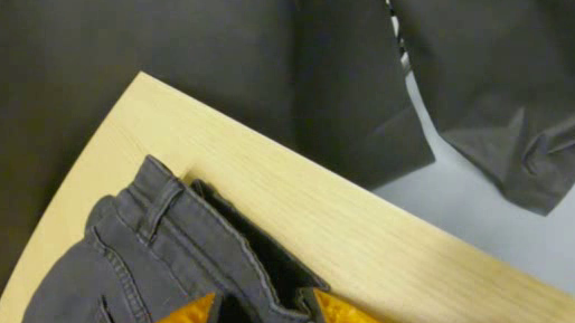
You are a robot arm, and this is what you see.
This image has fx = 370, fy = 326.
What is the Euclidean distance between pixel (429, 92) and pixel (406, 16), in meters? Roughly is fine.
Approx. 0.20 meters
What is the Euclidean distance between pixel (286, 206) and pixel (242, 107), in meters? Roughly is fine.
Approx. 0.29 meters
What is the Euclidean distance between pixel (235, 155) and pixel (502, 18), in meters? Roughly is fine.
Approx. 0.56 meters
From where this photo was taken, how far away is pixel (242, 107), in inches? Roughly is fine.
Approx. 17 inches
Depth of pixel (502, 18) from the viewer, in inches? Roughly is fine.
Approx. 19 inches
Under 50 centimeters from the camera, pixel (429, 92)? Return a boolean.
False
